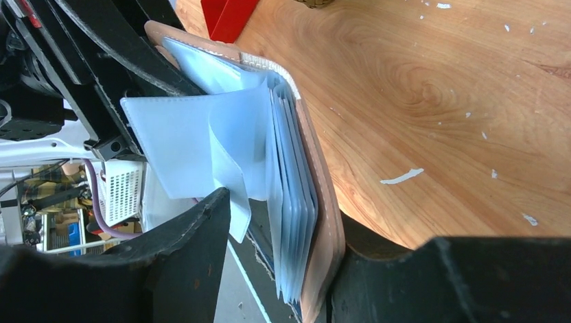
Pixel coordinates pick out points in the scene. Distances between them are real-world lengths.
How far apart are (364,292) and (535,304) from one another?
0.026 meters

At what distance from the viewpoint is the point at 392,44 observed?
0.199 m

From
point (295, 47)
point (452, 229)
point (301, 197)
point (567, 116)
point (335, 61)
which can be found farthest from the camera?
point (295, 47)

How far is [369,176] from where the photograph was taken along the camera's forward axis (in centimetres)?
22.0

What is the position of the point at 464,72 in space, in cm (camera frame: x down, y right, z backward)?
(-5.0, 10.0, -16.5)

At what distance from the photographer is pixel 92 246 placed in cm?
344.3

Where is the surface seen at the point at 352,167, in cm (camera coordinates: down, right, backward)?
(0.5, 5.3, -23.3)

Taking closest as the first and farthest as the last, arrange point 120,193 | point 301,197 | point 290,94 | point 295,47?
point 301,197 < point 290,94 < point 295,47 < point 120,193

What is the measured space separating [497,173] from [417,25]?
101mm

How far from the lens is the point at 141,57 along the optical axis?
0.140m

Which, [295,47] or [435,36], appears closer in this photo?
[435,36]

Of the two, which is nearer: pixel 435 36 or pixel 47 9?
pixel 47 9

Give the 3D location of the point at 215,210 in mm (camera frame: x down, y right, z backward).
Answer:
(19, -28, -116)

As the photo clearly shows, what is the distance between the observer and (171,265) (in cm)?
7.2

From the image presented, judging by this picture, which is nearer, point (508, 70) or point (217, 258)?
point (217, 258)

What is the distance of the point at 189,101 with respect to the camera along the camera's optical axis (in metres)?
0.117

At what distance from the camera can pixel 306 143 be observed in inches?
3.92

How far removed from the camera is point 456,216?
0.565 feet

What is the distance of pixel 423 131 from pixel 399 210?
5.6cm

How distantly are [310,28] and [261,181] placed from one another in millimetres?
183

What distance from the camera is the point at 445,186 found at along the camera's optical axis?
0.177 meters

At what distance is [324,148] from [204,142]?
14.6 centimetres

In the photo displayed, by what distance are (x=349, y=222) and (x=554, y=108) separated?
118 millimetres
